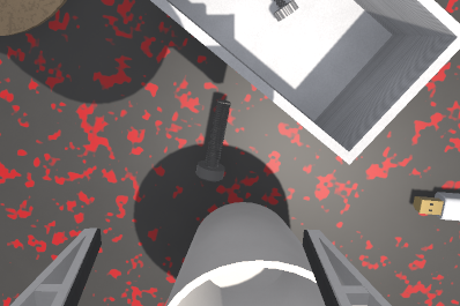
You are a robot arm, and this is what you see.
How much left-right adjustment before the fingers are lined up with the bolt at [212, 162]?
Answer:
Right by 0.5 centimeters.
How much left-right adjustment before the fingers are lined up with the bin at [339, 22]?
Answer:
Right by 7.0 centimeters.
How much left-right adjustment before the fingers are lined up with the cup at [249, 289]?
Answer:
Right by 2.8 centimeters.
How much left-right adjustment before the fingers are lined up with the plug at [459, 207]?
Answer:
Right by 13.9 centimeters.
